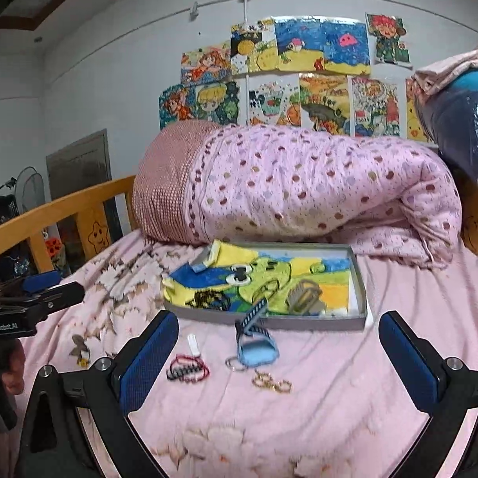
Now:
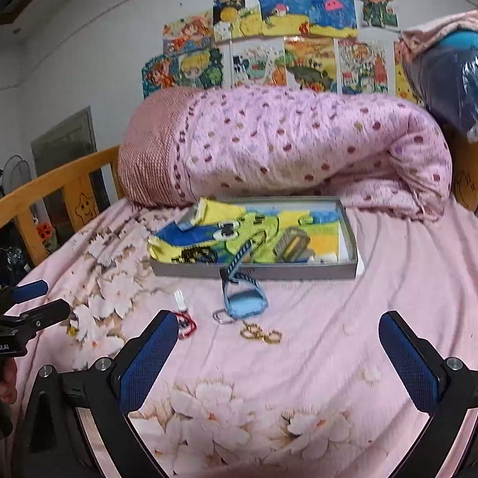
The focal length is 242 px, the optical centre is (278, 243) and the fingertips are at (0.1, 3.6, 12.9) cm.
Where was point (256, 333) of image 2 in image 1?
[267, 382]
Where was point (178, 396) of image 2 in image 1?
[191, 438]
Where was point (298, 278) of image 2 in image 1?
[309, 329]
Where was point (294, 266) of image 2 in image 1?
[306, 318]
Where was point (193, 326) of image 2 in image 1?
[206, 371]
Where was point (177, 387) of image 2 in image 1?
[190, 429]
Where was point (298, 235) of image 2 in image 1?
[310, 288]
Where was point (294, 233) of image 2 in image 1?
[307, 286]
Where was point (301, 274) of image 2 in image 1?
[312, 325]
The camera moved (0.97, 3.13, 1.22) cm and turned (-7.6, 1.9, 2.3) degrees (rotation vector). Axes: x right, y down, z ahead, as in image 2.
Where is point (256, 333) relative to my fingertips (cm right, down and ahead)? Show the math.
In image 1: (267, 382)
Lens distortion: too large to triangulate
Depth by eye ≈ 28.0 cm
Right of the camera ≈ -2.7 cm
Down from the camera ≈ 10.9 cm
Offset = (right, down, depth) - fingertips = (-2.7, 10.9, 28.0) - (0.1, 3.6, 12.9) = (-2.8, 7.3, 15.1) cm
Would the fingertips close on that exact spot? no
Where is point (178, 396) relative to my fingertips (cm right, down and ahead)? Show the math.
In image 1: (191, 438)
Lens distortion: too large to triangulate
Depth by eye ≈ 19.9 cm
Right of the camera ≈ -10.4 cm
Down from the camera ≈ 15.9 cm
Offset = (right, down, depth) - fingertips = (-10.4, 15.9, 19.9) - (0.1, 3.6, 12.9) = (-10.5, 12.3, 7.0) cm
Would the fingertips close on that exact spot? no
